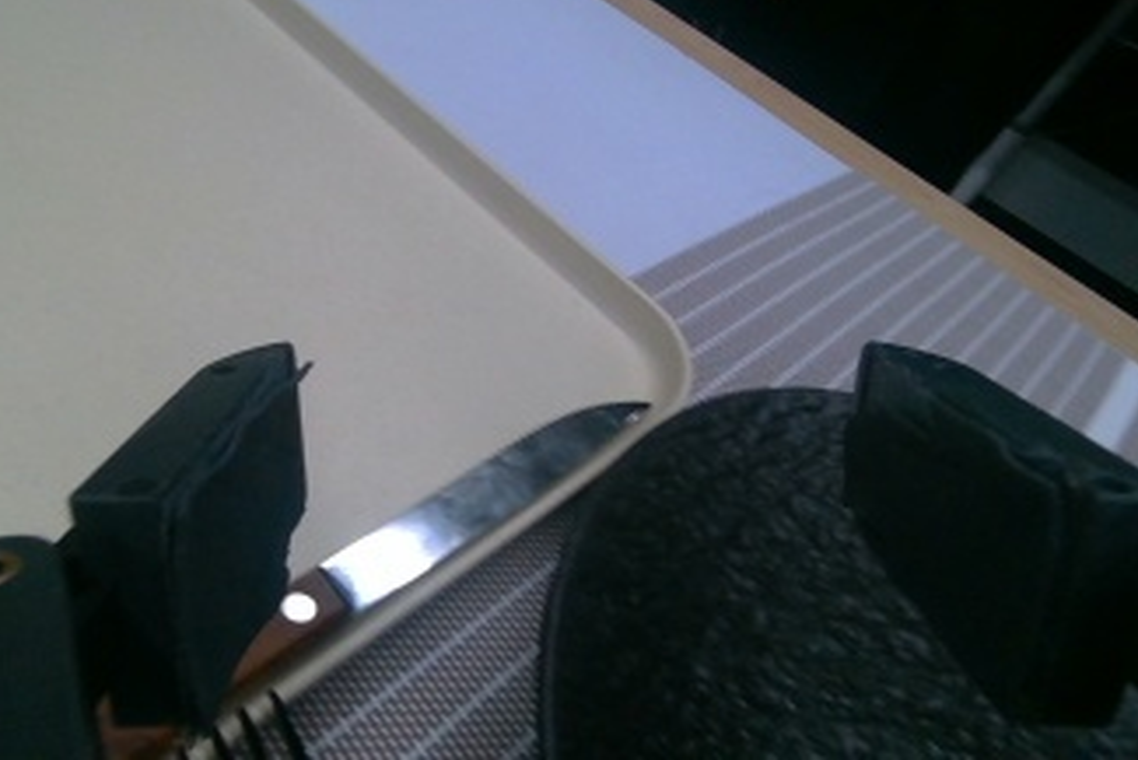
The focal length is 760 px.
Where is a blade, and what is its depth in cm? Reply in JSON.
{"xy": [386, 558], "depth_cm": 16.9}
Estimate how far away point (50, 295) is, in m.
0.201
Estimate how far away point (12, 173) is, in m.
0.227
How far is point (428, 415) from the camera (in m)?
0.209
